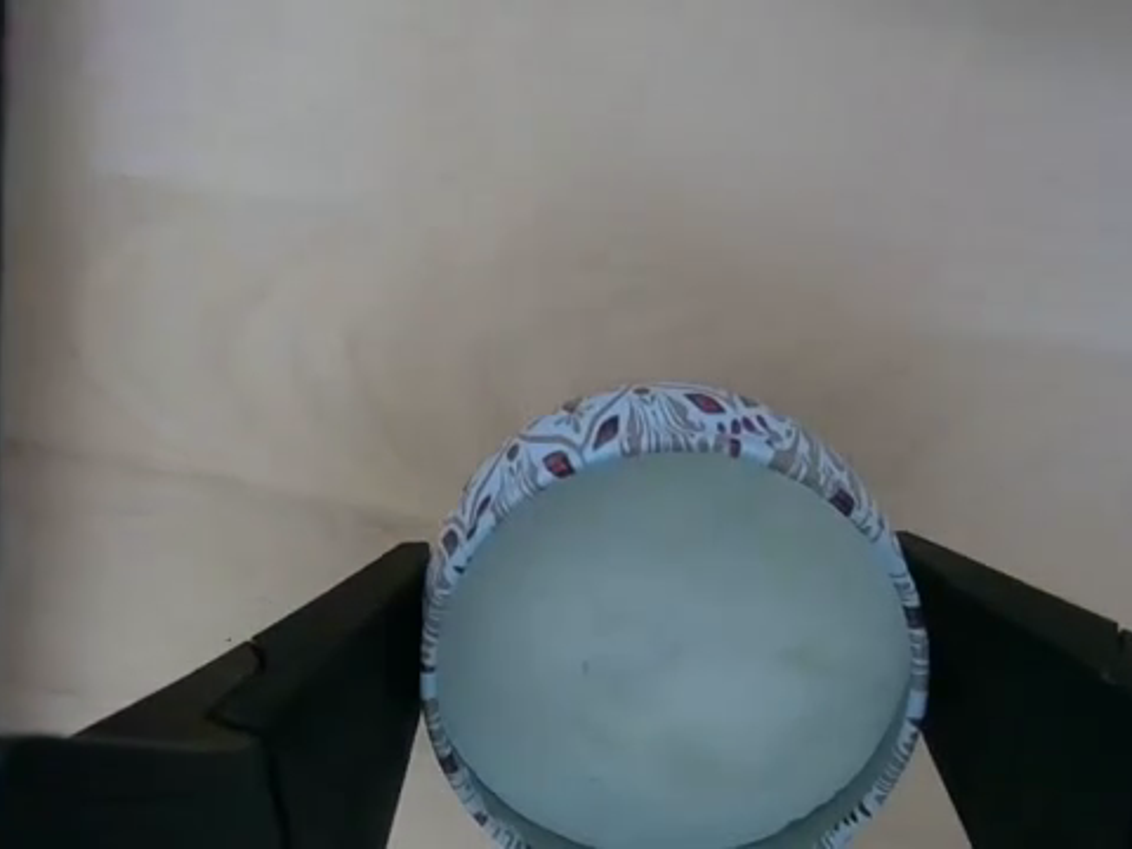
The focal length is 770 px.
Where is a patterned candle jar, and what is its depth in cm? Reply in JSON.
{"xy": [678, 637], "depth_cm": 9.6}
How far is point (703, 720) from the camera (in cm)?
9.8
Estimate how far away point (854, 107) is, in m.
0.12
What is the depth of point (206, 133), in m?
0.12
